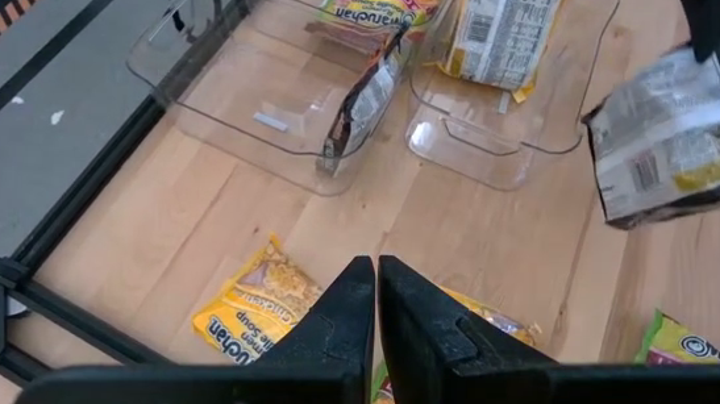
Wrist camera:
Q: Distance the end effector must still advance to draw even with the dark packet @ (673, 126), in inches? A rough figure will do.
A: 7
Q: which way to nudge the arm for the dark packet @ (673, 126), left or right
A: right
